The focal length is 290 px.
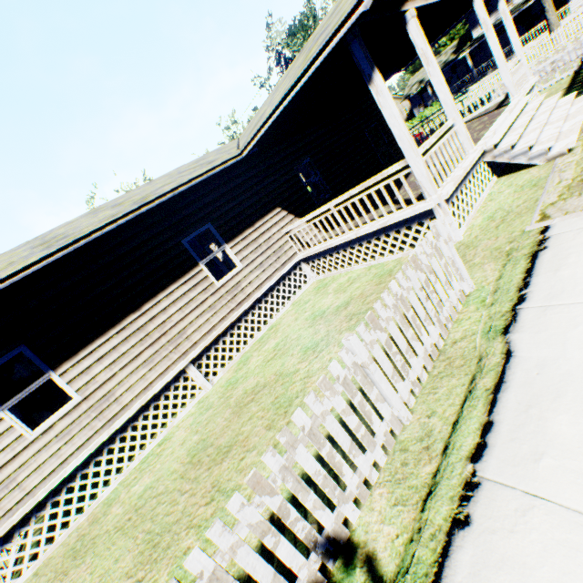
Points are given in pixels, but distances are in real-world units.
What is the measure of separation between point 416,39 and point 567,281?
629 centimetres

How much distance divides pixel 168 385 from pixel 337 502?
5881 mm

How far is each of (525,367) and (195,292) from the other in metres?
7.08

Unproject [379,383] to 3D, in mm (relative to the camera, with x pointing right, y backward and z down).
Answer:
(954, -3164, 994)

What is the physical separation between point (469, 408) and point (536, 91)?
14.2 m

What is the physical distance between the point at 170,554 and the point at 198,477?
1.09 m

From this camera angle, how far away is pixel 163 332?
24.1ft

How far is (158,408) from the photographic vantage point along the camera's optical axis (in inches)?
356

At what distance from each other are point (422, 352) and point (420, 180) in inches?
152

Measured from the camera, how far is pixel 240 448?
4867mm

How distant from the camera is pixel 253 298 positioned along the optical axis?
876 cm

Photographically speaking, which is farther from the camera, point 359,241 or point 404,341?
point 359,241

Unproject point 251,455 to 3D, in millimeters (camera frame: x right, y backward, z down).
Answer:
(-616, -4531, 2556)

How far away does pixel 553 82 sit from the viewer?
12594 mm

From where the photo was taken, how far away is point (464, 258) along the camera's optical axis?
5.57m

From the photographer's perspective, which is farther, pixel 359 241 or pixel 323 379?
pixel 359 241

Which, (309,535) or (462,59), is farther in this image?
(462,59)

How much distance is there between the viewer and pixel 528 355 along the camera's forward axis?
3.04 m

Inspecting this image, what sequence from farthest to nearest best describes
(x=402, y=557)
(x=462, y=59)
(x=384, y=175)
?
(x=462, y=59)
(x=384, y=175)
(x=402, y=557)

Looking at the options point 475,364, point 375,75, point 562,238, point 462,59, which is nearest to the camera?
point 475,364

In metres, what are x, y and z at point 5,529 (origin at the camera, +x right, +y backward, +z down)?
(-5.24, -5.33, 4.36)

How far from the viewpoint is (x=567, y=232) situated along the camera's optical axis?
13.9 feet

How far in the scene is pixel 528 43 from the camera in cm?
3100
